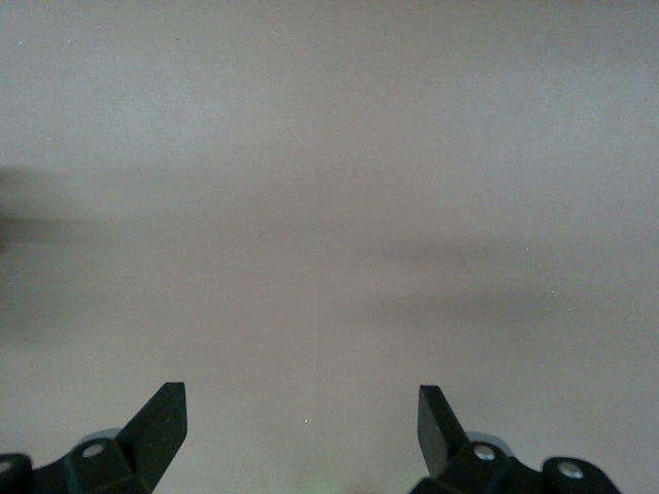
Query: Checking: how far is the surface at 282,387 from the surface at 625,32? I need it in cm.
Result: 68.3 cm.
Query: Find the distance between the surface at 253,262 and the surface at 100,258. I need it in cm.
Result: 21.6 cm.
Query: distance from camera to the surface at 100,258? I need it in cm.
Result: 55.8 cm.
